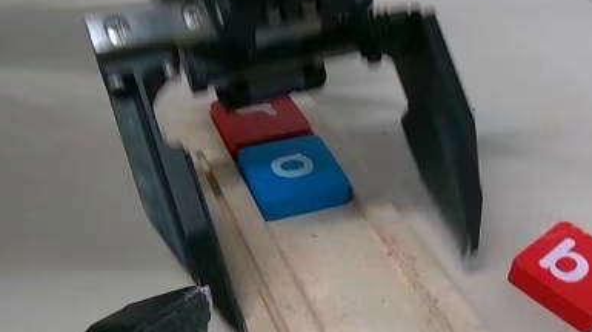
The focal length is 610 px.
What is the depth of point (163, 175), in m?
0.154
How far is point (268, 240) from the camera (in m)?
0.193
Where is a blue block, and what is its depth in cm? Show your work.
Location: (294, 175)
Endpoints: (250, 186), (338, 165)
Size in the image = √((338 − 250)² + (186 − 165)²) = 90 px
Physical size ≈ 3.0 cm
Depth = focal length × physical size / size in the image = 610 × 3.0 / 90 = 20.3 cm
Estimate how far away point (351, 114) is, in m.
0.251
